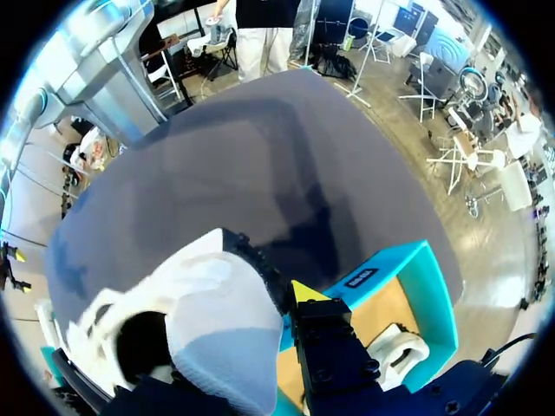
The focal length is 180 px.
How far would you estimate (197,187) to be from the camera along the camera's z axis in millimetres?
401

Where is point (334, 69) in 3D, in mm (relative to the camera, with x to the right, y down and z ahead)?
(665, -1628, 1545)

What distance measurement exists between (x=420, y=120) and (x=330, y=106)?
2011mm

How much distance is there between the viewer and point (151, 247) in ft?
1.184

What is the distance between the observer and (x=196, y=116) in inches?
18.51

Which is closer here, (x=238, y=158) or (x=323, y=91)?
(x=238, y=158)

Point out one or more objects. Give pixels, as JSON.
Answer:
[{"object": "shoe", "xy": [212, 299]}]

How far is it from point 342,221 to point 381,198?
0.127 m

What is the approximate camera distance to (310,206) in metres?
0.385

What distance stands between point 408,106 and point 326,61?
1.165 meters

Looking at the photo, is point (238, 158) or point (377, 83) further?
point (377, 83)

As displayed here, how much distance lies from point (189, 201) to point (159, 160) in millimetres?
181

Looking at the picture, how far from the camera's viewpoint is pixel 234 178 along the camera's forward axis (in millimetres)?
405

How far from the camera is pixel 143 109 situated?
0.604 metres

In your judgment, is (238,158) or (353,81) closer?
(238,158)

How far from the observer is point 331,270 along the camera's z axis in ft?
1.135

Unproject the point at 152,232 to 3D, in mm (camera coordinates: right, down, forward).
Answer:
(-300, 49, 371)

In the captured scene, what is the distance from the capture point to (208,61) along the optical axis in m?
1.655
